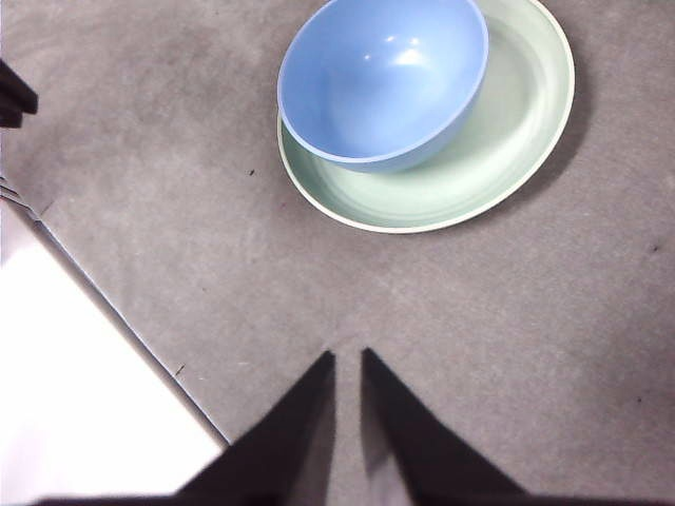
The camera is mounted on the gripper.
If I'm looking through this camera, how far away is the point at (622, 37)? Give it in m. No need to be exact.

It's 0.31 metres away.

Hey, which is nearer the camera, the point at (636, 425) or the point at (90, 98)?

Pretty sure it's the point at (636, 425).

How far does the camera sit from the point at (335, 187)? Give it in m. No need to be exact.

That's 0.35 metres.

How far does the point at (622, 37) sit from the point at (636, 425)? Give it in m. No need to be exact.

It's about 0.24 metres.

